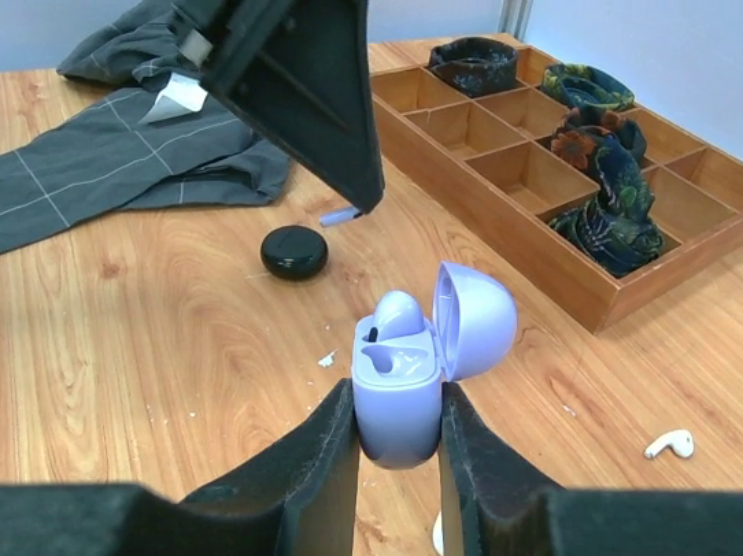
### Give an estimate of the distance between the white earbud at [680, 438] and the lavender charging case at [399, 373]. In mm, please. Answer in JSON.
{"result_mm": 276}

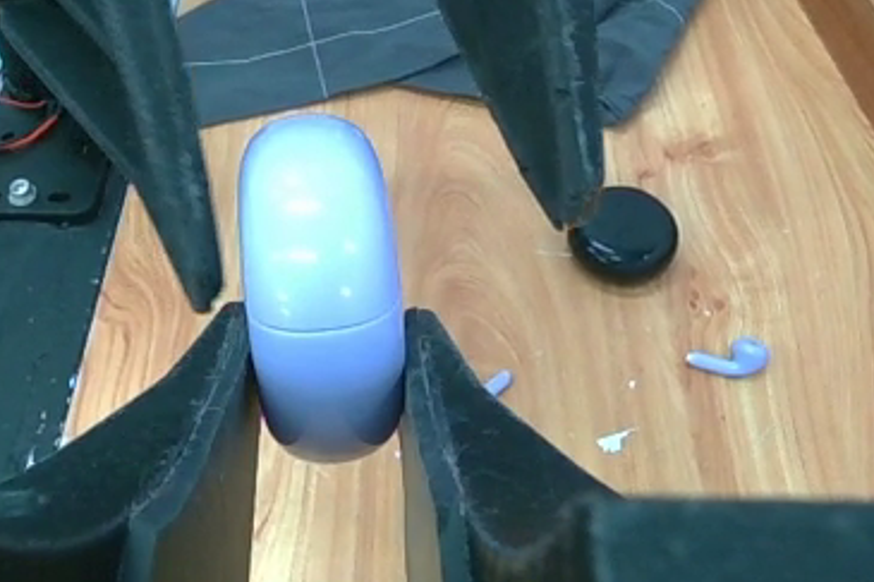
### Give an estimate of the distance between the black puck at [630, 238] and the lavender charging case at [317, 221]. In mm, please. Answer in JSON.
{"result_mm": 319}

